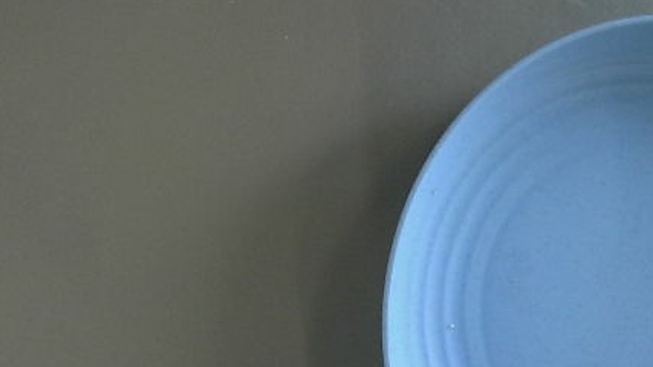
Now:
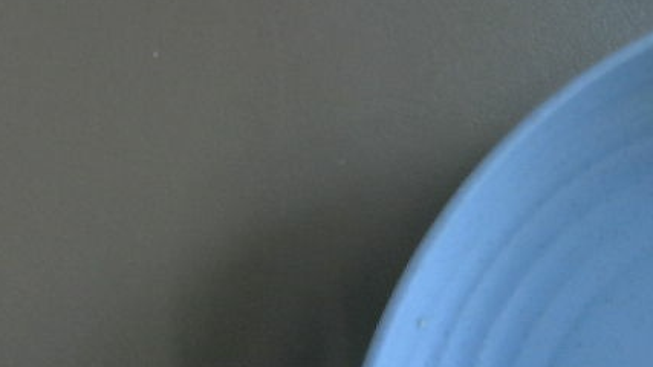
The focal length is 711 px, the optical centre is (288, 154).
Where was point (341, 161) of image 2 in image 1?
[390, 103]
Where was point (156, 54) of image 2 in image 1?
[287, 37]
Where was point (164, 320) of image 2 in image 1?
[287, 189]
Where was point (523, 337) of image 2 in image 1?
[490, 206]
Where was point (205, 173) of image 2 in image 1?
[313, 107]
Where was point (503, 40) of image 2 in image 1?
[487, 37]
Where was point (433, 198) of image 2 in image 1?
[442, 127]
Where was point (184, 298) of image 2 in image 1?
[299, 177]
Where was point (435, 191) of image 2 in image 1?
[443, 123]
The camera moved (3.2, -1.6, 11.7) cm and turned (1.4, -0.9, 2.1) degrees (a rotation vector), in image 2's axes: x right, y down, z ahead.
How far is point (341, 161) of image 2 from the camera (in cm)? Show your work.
Match in image 1: (390, 103)
Lens distortion: small
With the camera's turn undone = (390, 103) rotated by (-1.4, 0.9, -2.1) degrees = (400, 116)
Disparity in x = 400 - 341 = 59 px
Pixels from centre = 400 - 288 = 112 px
Depth = (focal length * move right - pixels from centre * move ahead) / disparity = (711 * 3.2 - 112 * 11.7) / 59 = (2275.2 - 1310.4) / 59 = 964.8 / 59 = 16.4 cm
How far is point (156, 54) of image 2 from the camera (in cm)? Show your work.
Match in image 1: (287, 37)
Lens distortion: small
With the camera's turn undone = (287, 37) rotated by (-1.4, 0.9, -2.1) degrees = (294, 55)
Disparity in x = 294 - 156 = 138 px
Pixels from centre = 294 - 288 = 6 px
Depth = (focal length * move right - pixels from centre * move ahead) / disparity = (711 * 3.2 - 6 * 11.7) / 138 = (2275.2 - 70.2) / 138 = 2205 / 138 = 16.0 cm
